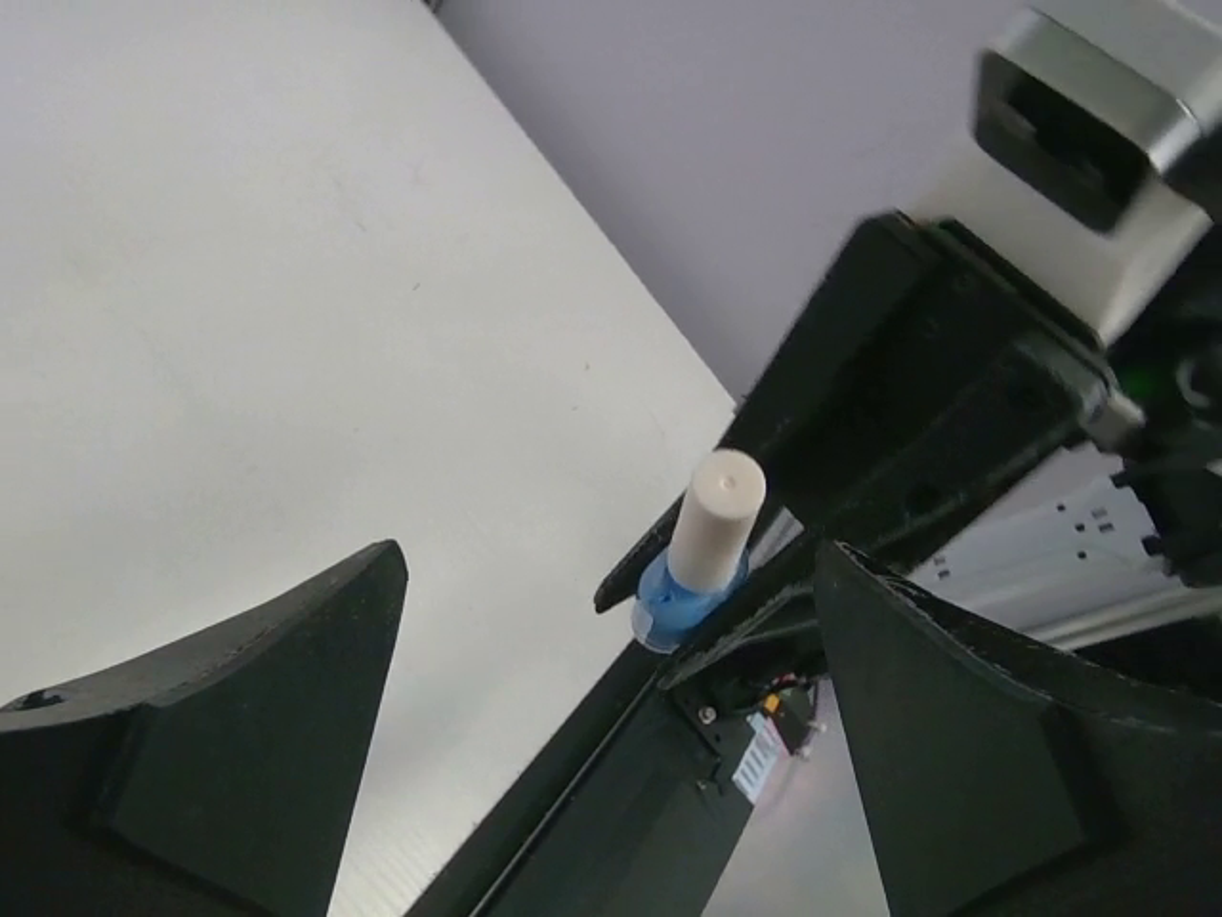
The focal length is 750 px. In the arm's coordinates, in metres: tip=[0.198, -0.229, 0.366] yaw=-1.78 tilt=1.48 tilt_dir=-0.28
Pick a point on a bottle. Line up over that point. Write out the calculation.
Bottle: pixel (707, 545)
Where the gripper would land: (212, 799)
Offset right in the image ≈ 0.020 m
Offset up in the image ≈ 0.006 m
Image right, in the arm's axes = (cos(yaw), sin(yaw)) = (cos(-1.78), sin(-1.78)) = (-0.208, -0.978)
Image up, in the arm's axes = (-sin(yaw), cos(yaw)) = (0.978, -0.208)
Move = offset right * image right + offset up * image up = 0.020 * (-0.208, -0.978) + 0.006 * (0.978, -0.208) = (0.002, -0.021) m
Target = tip + move = (0.198, -0.229) + (0.002, -0.021) = (0.200, -0.250) m
Distance to move = sqrt(0.002^2 + (-0.021)^2) = 0.021 m
Lined up before moving (within 0.02 m)? 0.021 >= 0.02, so no
